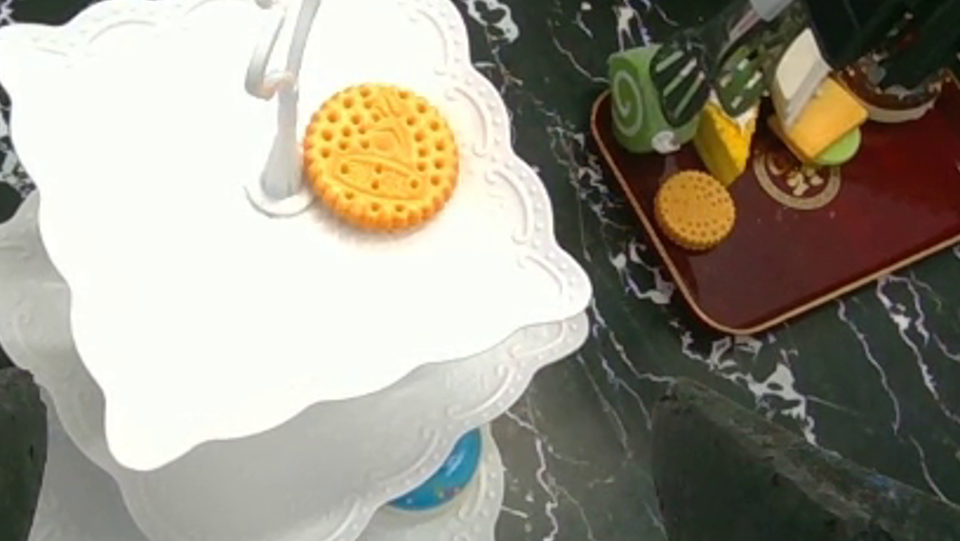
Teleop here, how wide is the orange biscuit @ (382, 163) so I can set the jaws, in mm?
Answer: 47
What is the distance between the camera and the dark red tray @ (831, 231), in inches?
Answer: 24.0
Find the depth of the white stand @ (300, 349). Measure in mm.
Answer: 290
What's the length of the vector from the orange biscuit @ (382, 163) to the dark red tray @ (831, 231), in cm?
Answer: 40.9
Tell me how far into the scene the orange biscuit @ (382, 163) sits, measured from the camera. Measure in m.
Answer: 0.309
